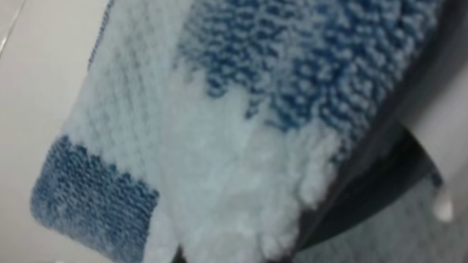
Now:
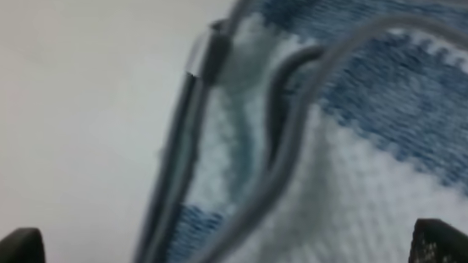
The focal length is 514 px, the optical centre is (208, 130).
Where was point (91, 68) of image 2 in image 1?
out of view
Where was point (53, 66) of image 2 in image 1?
out of view
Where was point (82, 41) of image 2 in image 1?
out of view
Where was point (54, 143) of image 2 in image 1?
out of view
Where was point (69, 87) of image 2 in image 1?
out of view
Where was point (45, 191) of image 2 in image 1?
out of view
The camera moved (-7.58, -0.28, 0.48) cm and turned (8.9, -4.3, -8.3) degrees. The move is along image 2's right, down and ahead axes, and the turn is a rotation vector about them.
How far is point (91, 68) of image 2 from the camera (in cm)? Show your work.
Match in image 1: out of view, so can't triangulate
Estimated depth: about 31.6 cm
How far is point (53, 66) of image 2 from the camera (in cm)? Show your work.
Match in image 1: out of view, so can't triangulate
Estimated depth: about 32.5 cm
